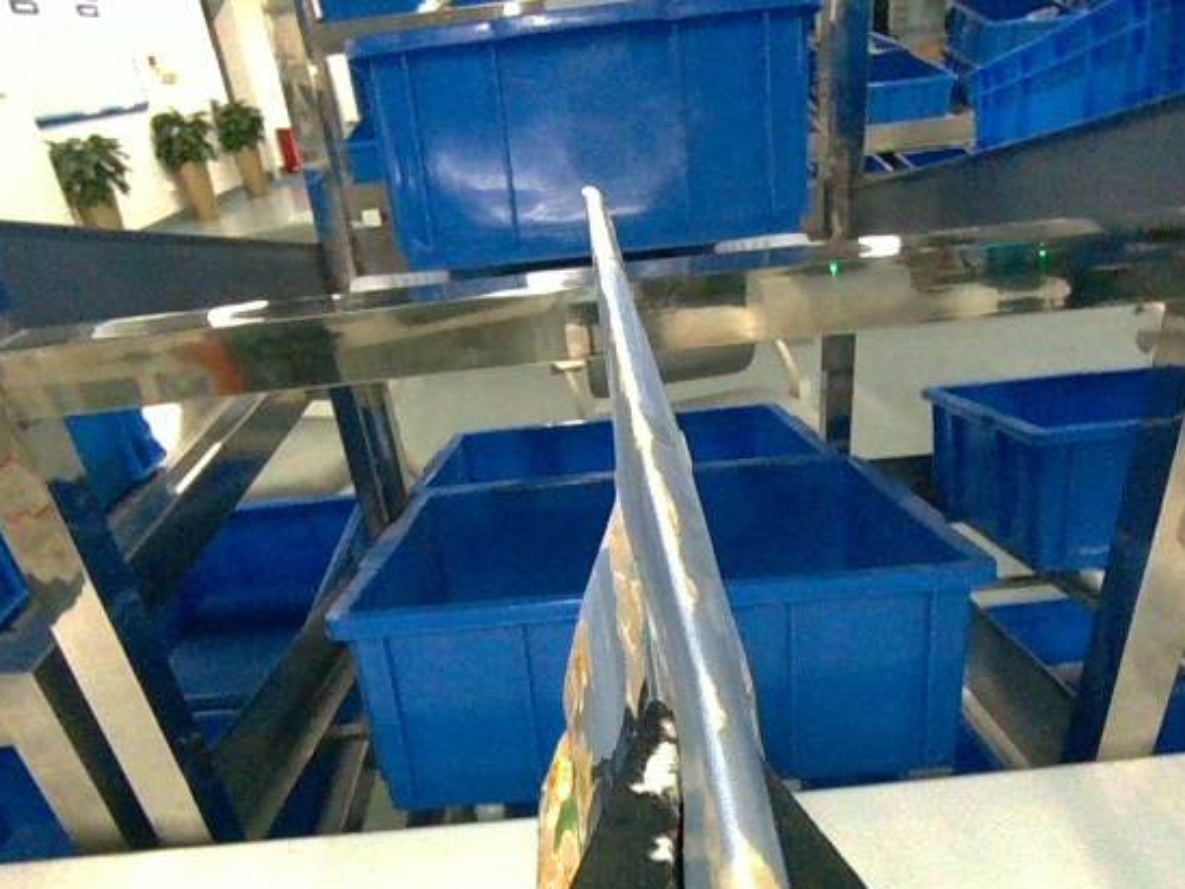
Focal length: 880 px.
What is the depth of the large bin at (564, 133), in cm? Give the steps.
Real size: about 32.7 cm
Endpoints: (383, 153), (805, 108)
Size in the image = sqrt((805 - 383)^2 + (153 - 108)^2) = 424 px
Depth = focal length * real size / size in the image = 880 * 32.7 / 424 = 67.9 cm
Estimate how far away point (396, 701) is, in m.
0.642
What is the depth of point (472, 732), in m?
0.656
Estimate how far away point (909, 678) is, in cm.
64.0
